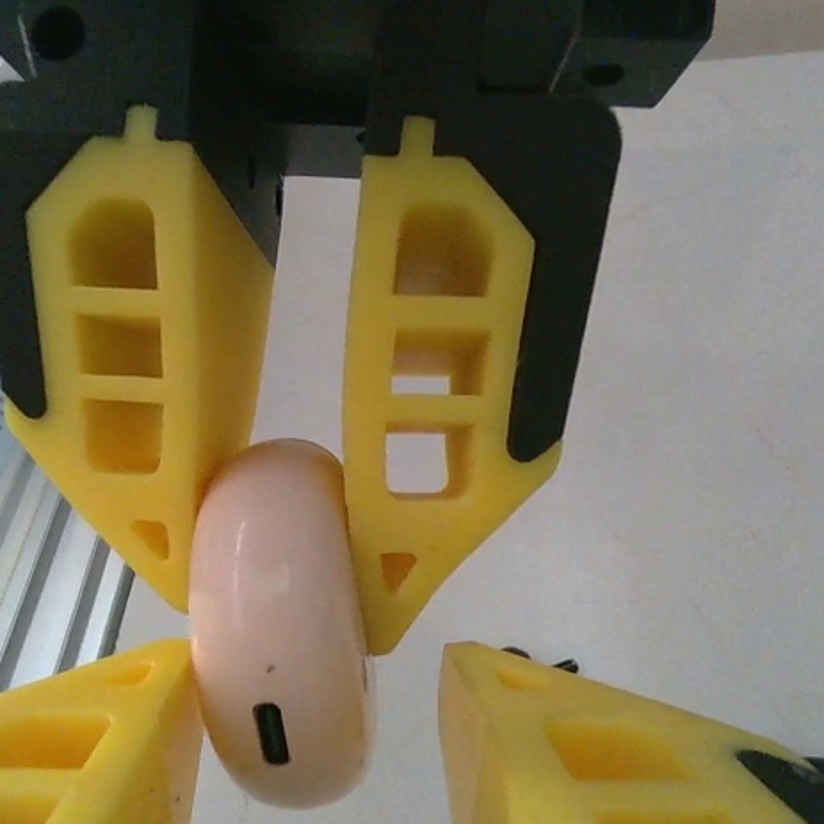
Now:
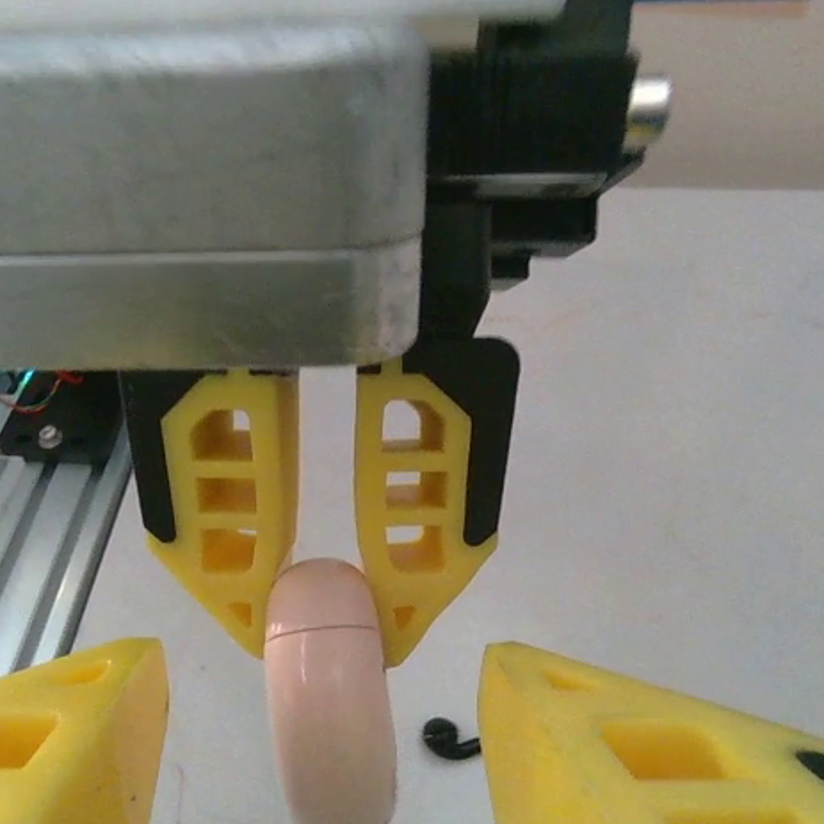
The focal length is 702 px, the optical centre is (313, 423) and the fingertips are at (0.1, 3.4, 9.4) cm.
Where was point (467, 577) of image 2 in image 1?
[505, 511]
